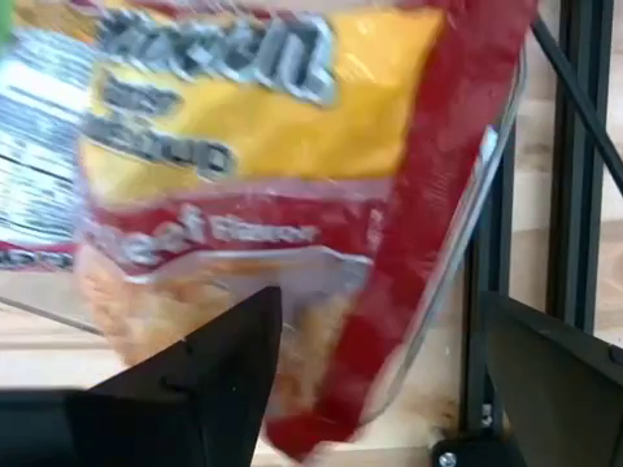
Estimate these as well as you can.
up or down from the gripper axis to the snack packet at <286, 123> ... up
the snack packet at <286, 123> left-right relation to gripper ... left
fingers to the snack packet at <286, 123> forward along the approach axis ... 3.6 centimeters
